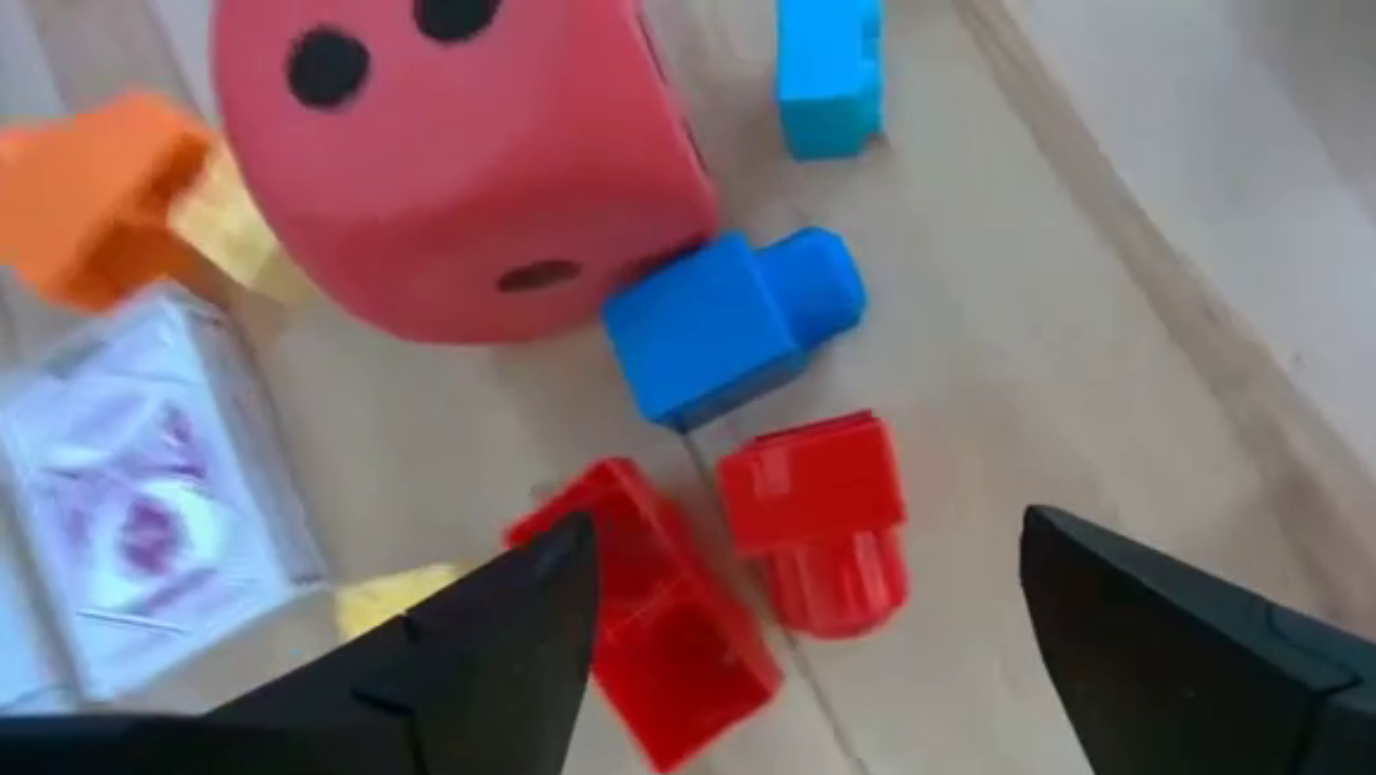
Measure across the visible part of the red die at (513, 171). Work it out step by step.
Actual size ≈ 8.7 cm
Edges: (242, 171), (702, 171)
Size in the image = 702 - 242 = 460 px
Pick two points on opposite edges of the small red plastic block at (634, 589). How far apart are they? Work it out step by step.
Actual size ≈ 6.2 cm
Edges: (567, 488), (726, 727)
Size in the image = √((726 - 567)² + (727 - 488)²) = 287 px
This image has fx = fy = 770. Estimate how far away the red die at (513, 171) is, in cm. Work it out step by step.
Depth = focal length × actual size / size in the image = 770 × 8.7 / 460 = 14.6 cm
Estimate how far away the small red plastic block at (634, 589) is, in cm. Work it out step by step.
Depth = focal length × actual size / size in the image = 770 × 6.2 / 287 = 16.6 cm
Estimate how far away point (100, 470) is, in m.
0.212
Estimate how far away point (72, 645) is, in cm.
22.8
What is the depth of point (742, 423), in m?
0.205
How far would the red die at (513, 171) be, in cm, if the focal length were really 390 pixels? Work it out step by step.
Depth = focal length × actual size / size in the image = 390 × 8.7 / 460 = 7.4 cm
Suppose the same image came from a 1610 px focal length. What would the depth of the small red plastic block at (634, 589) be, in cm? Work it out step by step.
Depth = focal length × actual size / size in the image = 1610 × 6.2 / 287 = 34.8 cm
